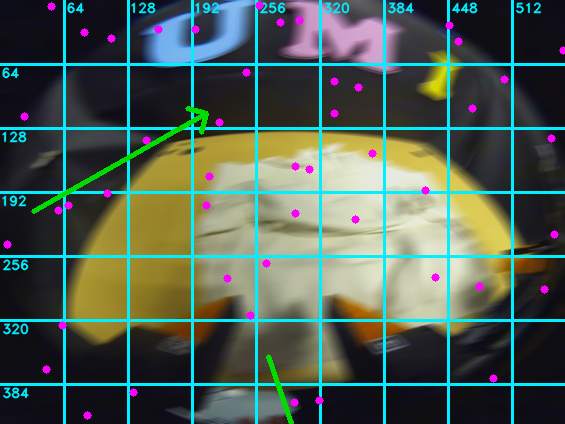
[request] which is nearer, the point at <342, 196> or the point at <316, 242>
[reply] When the point at <342, 196> and the point at <316, 242> are compared by distance to the camera, the closer is the point at <316, 242>.
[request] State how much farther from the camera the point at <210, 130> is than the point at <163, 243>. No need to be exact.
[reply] The front-to-back separation from the point at <163, 243> back to the point at <210, 130> is 12 inches.
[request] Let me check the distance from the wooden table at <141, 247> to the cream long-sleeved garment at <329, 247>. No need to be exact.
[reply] The vector from the wooden table at <141, 247> to the cream long-sleeved garment at <329, 247> has a length of 12 inches.
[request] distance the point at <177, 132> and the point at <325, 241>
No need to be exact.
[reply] A straight line from the point at <177, 132> to the point at <325, 241> would be 25 inches long.
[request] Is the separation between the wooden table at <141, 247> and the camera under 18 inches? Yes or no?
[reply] Yes
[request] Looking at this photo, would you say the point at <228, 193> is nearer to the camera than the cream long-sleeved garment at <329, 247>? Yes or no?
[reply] No
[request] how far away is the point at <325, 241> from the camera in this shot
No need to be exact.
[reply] The point at <325, 241> sits 10 inches from the camera.
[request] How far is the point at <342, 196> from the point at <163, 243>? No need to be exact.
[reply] The real-world distance between the point at <342, 196> and the point at <163, 243> is approximately 12 inches.
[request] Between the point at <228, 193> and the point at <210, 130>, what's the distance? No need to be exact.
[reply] The actual distance between the point at <228, 193> and the point at <210, 130> is close to 17 inches.
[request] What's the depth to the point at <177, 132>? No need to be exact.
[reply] The camera is separated from the point at <177, 132> by 21 inches.
